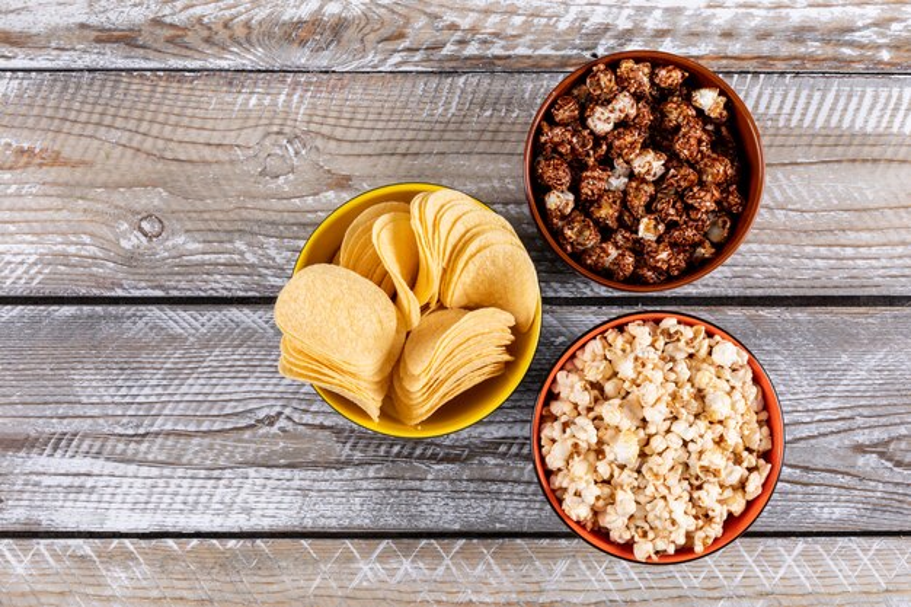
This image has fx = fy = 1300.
Query: please estimate depth for the yellow ceramic bowl at (463, 402)
Answer in inches. Answer in JSON.
Result: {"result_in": 28.7}
Query: Work out how far the surface at (259, 280) is from the camera's viewpoint. Answer in inches. Answer in JSON.
Result: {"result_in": 31.4}
Query: Can you tell if the surface at (705, 223) is more than 10 inches away from the camera? Answer in JSON.
Result: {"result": true}
